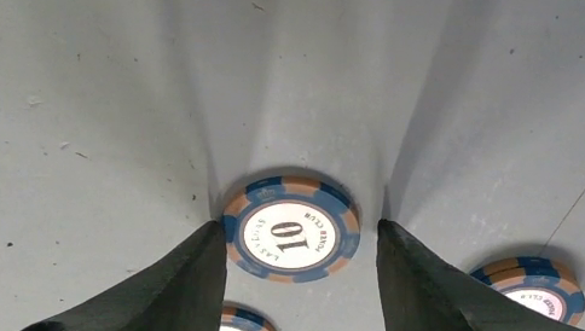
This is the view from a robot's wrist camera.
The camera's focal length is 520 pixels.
### depth of the spot at (262, 207)
[A] 0.095 metres [B] 0.143 metres
[B] 0.143 metres

### The spot at (262, 207) and the spot at (424, 103): distance?
[A] 0.051 metres [B] 0.096 metres [C] 0.179 metres [D] 0.027 metres
[A] 0.051 metres

### Which is further off, the spot at (163, 247) or the spot at (149, 280)?
[A] the spot at (149, 280) [B] the spot at (163, 247)
[B] the spot at (163, 247)

### Which is the more faraway one, the spot at (45, 239) or the spot at (346, 19)?
[A] the spot at (45, 239) [B] the spot at (346, 19)
[A] the spot at (45, 239)

### Based on this photo, what's the distance between the spot at (492, 284) and the spot at (346, 19)?
[A] 0.093 metres [B] 0.053 metres
[A] 0.093 metres

